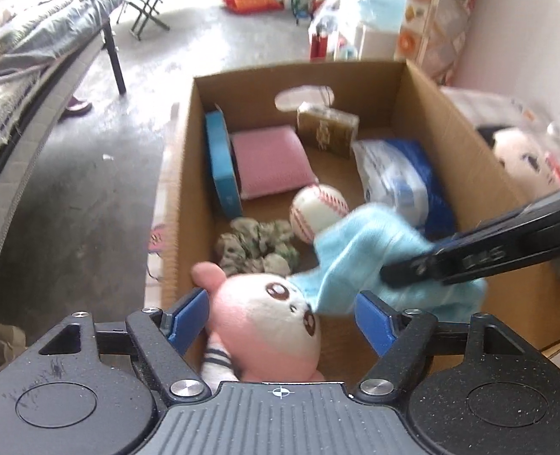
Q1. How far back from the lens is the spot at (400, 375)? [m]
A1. around 0.066 metres

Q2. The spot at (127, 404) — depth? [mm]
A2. around 54 millimetres

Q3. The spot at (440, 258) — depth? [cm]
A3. around 14.8 centimetres

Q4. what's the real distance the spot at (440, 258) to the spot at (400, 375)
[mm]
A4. around 99 millimetres

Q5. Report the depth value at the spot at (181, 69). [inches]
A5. around 52.7 inches

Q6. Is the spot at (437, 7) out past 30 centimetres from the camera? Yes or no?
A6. yes

